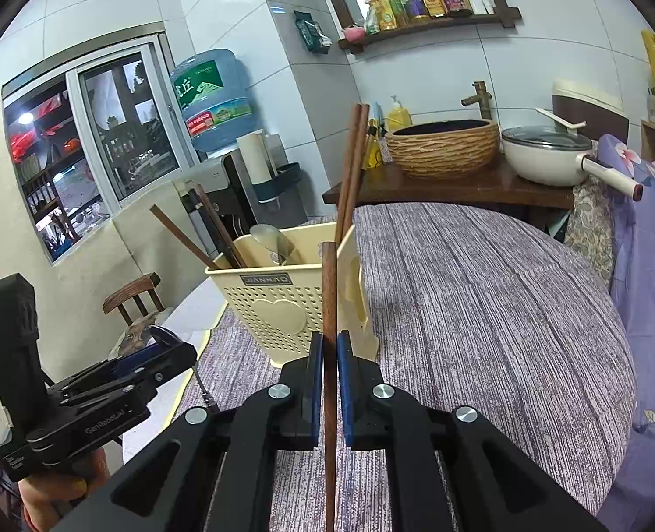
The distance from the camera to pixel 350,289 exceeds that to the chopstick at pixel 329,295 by 106 mm.
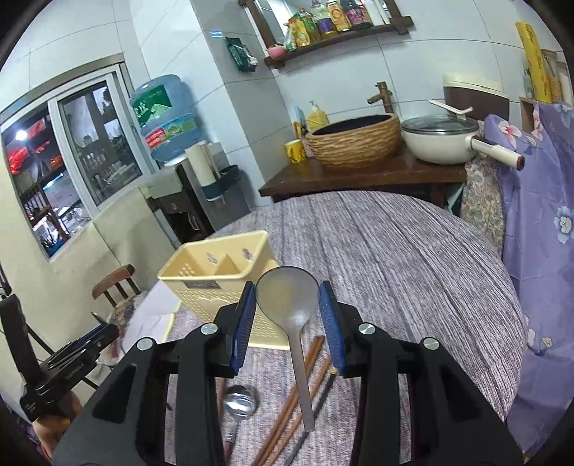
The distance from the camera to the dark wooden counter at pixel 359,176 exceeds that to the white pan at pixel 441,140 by 203 mm.
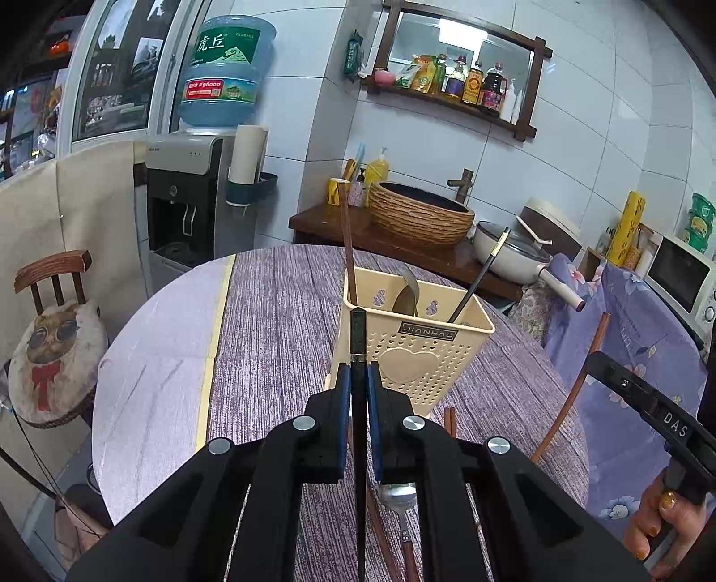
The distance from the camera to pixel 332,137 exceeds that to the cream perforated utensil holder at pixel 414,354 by 669 mm.
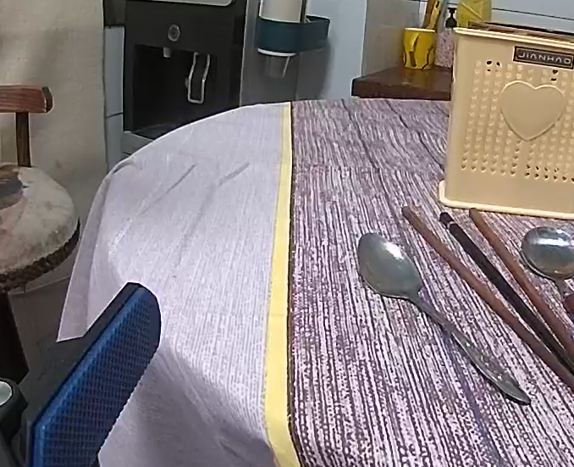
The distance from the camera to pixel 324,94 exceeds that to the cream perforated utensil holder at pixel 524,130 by 791 mm.
